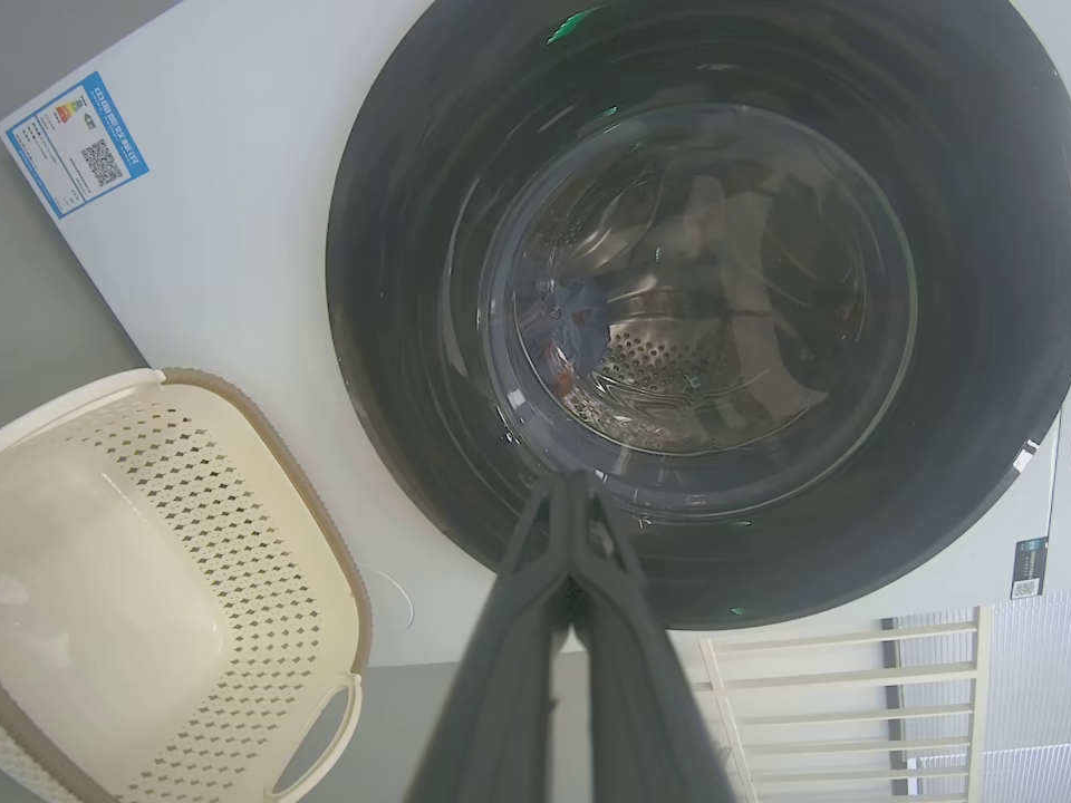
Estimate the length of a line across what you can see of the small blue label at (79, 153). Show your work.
Physical span ≈ 6.9 cm
Endpoints: (50, 101), (103, 195)
Apparent span = √((103 - 50)² + (195 - 101)²) = 108 px
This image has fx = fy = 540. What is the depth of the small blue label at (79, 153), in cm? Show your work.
Depth = focal length × physical span / apparent span = 540 × 6.9 / 108 = 34.5 cm
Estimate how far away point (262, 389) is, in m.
0.432
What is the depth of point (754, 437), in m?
0.426
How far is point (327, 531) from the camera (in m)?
0.440
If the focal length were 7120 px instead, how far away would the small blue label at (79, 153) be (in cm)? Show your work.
Depth = focal length × physical span / apparent span = 7120 × 6.9 / 108 = 454.9 cm
